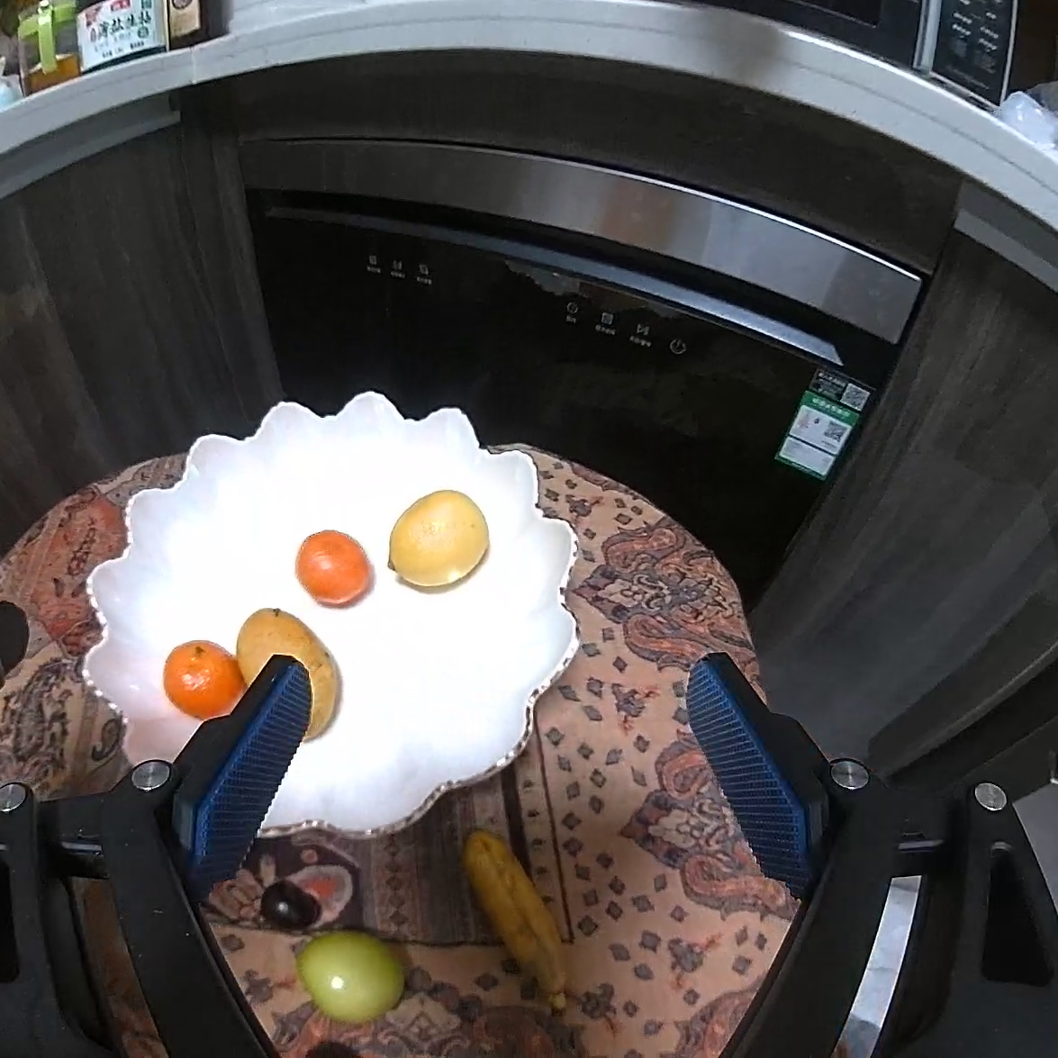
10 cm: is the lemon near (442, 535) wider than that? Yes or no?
No
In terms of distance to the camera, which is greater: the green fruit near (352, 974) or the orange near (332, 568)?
The orange
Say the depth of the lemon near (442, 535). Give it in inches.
12.5 in
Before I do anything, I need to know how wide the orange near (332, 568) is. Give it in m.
0.042 m
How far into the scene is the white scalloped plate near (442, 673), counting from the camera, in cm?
30.9 cm
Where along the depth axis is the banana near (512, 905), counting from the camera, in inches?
8.1 in
